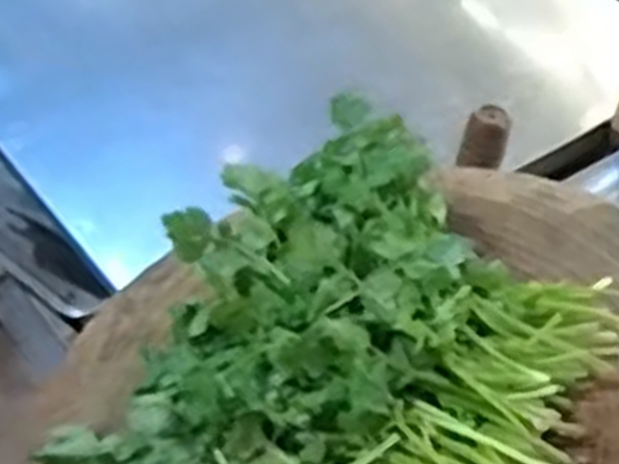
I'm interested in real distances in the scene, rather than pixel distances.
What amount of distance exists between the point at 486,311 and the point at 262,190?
5.39 inches

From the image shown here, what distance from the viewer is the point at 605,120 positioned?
0.857 meters

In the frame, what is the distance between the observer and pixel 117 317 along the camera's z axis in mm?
626

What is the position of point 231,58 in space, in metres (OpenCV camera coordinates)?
(-0.070, -0.162, 1.029)

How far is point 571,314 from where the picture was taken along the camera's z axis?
555mm

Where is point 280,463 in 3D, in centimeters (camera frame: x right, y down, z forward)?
(-1.2, 10.3, 47.0)

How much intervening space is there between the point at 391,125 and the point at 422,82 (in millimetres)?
340

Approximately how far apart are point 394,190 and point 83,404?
0.204 metres

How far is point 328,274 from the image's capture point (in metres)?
0.541

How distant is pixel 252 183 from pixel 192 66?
474mm

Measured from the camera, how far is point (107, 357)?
1.986 ft

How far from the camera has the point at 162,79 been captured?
1013mm

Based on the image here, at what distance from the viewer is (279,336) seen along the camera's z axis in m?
0.487

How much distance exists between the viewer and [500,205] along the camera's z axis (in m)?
0.662

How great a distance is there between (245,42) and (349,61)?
0.394ft

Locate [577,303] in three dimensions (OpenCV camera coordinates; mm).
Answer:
(144, 38, 554)

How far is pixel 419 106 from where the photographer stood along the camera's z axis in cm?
90.1

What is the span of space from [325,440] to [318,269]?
98 millimetres
